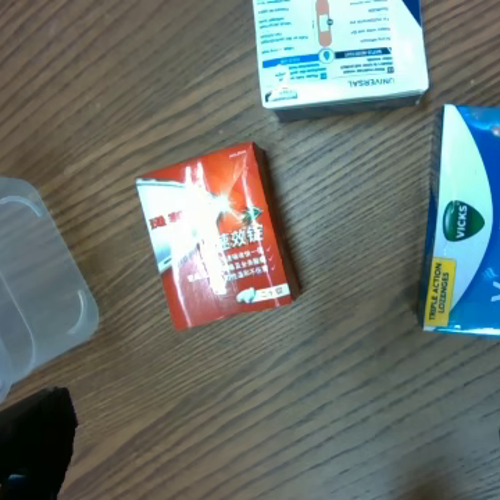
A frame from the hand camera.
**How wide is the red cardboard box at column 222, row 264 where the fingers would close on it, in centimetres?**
6.8

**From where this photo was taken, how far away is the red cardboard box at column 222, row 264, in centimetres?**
23.8

